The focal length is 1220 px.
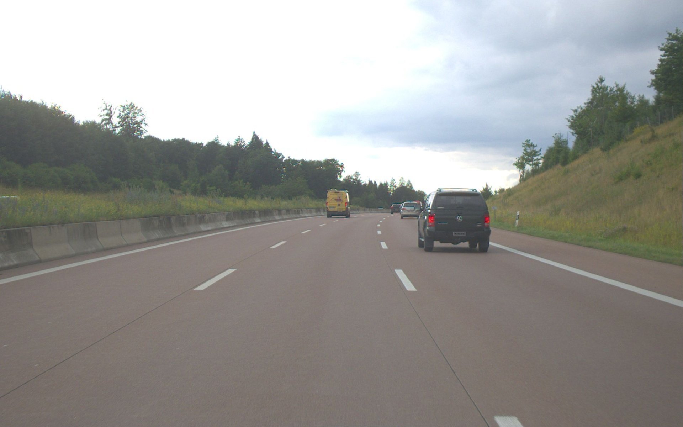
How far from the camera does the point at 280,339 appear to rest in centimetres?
1297

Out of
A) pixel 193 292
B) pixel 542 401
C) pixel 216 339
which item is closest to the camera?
pixel 542 401

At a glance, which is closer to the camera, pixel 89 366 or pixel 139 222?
pixel 89 366

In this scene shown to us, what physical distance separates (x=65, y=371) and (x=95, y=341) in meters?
2.06

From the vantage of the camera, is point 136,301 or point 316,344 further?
point 136,301

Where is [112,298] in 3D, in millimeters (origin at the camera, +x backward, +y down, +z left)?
(-17900, 1297, 3325)

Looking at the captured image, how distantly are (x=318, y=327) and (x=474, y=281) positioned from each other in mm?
8315

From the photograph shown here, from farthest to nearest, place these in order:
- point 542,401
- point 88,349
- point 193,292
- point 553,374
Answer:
point 193,292 > point 88,349 > point 553,374 > point 542,401

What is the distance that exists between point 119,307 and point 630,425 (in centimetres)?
962

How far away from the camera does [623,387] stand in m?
9.99

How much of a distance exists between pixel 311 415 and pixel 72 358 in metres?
3.56

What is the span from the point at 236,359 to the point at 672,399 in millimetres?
4026

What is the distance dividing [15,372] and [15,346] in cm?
184

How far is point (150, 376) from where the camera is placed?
10.2m

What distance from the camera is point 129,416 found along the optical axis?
841 centimetres

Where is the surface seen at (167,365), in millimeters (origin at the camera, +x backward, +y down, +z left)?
(-10887, 1387, 1538)

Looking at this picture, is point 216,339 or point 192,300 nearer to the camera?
point 216,339

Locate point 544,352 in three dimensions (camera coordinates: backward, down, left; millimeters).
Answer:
(-12106, 1415, -2042)

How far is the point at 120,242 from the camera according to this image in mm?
35678

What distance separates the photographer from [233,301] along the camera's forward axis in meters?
17.6

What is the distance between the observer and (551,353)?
39.6 ft

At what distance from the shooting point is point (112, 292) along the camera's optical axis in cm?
1875

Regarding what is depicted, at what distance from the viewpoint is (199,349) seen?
12011mm
